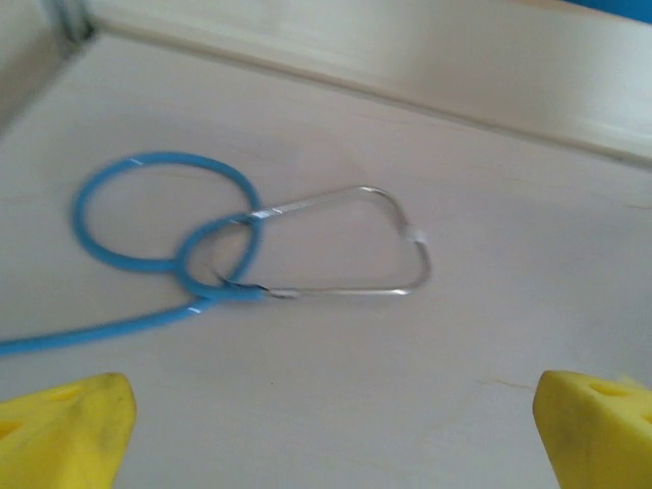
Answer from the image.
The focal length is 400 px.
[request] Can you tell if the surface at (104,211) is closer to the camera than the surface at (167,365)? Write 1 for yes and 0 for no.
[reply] 0
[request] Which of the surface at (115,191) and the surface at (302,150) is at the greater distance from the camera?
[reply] The surface at (302,150)
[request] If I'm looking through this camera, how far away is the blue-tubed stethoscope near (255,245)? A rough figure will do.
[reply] 31 cm
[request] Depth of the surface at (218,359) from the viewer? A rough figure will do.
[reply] 26 cm
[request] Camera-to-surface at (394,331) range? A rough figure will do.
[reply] 29 cm
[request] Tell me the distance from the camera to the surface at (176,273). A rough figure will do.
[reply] 28 cm
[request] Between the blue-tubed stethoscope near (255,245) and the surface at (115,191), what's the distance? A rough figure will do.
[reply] 12 cm
